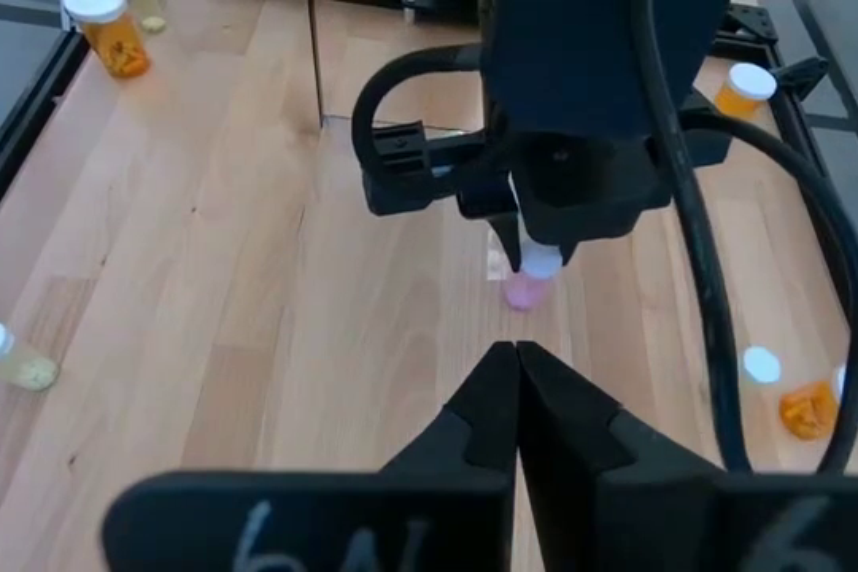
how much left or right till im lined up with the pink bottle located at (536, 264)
About 3.6 centimetres to the right, I think.

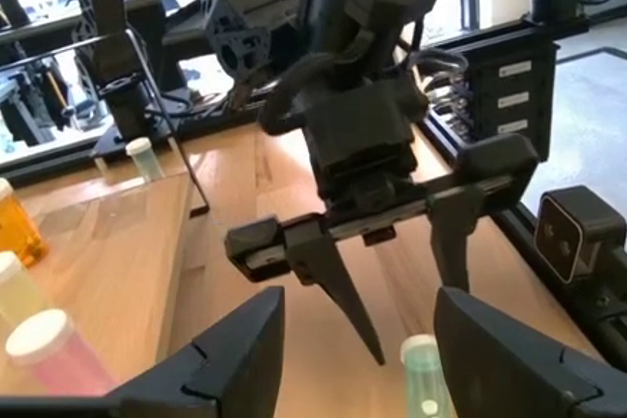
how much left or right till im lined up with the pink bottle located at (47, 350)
About 13.0 centimetres to the left, I think.

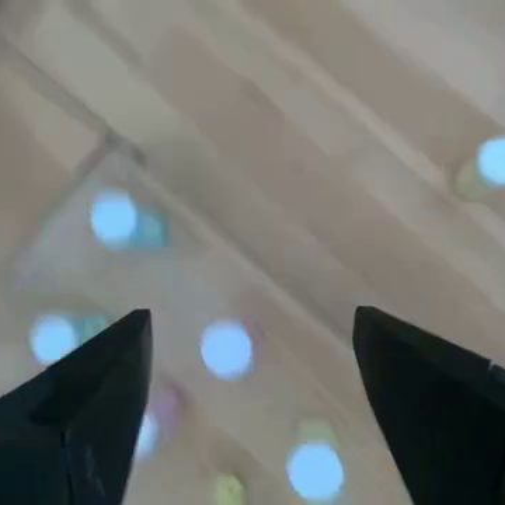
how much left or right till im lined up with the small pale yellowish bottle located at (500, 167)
About 14.6 centimetres to the right, I think.

